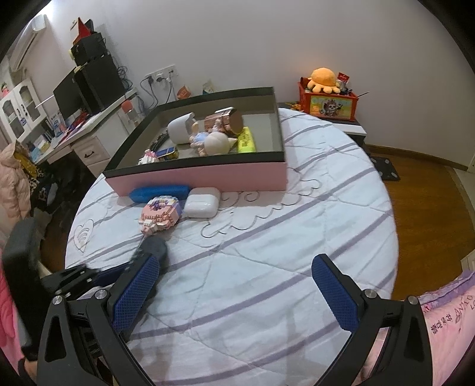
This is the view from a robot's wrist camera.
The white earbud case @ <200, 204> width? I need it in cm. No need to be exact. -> ~4 centimeters
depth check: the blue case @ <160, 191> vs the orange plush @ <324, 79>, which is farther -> The orange plush
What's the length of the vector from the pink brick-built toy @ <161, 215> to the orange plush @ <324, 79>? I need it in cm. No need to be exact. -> ~102 centimeters
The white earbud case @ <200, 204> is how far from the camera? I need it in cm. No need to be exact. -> ~22 centimeters
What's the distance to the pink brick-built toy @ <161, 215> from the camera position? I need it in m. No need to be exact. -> ~0.20 meters
